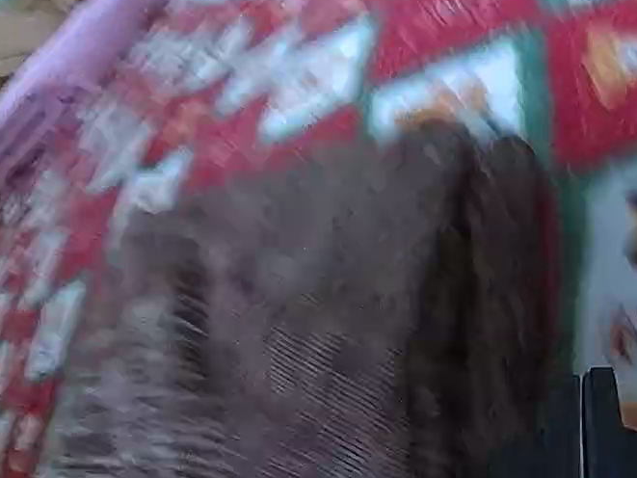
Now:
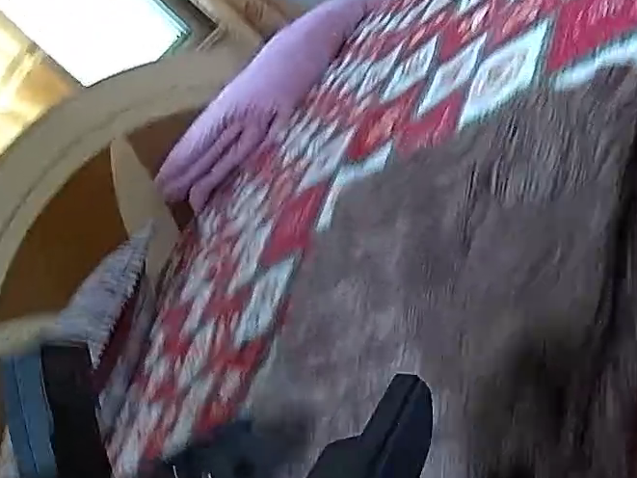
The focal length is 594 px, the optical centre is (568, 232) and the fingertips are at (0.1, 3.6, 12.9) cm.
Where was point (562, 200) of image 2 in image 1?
[360, 301]
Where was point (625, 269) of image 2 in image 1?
[470, 405]
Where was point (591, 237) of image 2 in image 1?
[396, 365]
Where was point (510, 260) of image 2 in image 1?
[304, 378]
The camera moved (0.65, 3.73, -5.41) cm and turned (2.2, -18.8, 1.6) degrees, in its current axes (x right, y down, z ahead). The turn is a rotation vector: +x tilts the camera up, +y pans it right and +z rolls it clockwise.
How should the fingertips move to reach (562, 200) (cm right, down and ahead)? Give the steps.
In image 1: (360, 301)
Lens distortion: small
With the camera's turn undone = (360, 301) rotated by (-2.2, 18.8, -1.6) degrees = (564, 323)
Shift in y = 323 − 200 = 123 px
Pixels from centre = 323 − 232 = 91 px
Depth = (focal length × move down − pixels from centre × move ahead) ÷ shift = (594 × 3.73 − 91 × (-5.41)) ÷ 123 = (2215.62 − (-492.31)) ÷ 123 = 2707.93 ÷ 123 = 22.0 cm
Right of the camera = (x − centre x) × depth ÷ focal length = (562 − 568) × 22.0 ÷ 594 = -0.2 cm
Down from the camera = (y − centre y) × depth ÷ focal length = (200 − 232) × 22.0 ÷ 594 = -1.2 cm
From the fingertips = (right, down, depth) − fingertips = (-0.2, -1.2, 22.0) − (0.1, 3.6, 12.9) = (-0.3, -4.8, 9.1) cm
Would the fingertips close on that exact spot? no
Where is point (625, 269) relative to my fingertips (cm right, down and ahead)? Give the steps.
In image 1: (470, 405)
Lens distortion: small
With the camera's turn undone = (470, 405) rotated by (-2.2, 18.8, -1.6) degrees = (672, 430)
Shift in y = 430 − 269 = 161 px
Pixels from centre = 430 − 232 = 198 px
Depth = (focal length × move down − pixels from centre × move ahead) ÷ shift = (594 × 3.73 − 198 × (-5.41)) ÷ 161 = (2215.62 − (-1071.18)) ÷ 161 = 3286.8 ÷ 161 = 20.4 cm
Right of the camera = (x − centre x) × depth ÷ focal length = (625 − 568) × 20.4 ÷ 594 = 2.0 cm
Down from the camera = (y − centre y) × depth ÷ focal length = (269 − 232) × 20.4 ÷ 594 = 1.3 cm
From the fingertips = (right, down, depth) − fingertips = (2.0, 1.3, 20.4) − (0.1, 3.6, 12.9) = (1.9, -2.3, 7.5) cm
Would the fingertips close on that exact spot? no
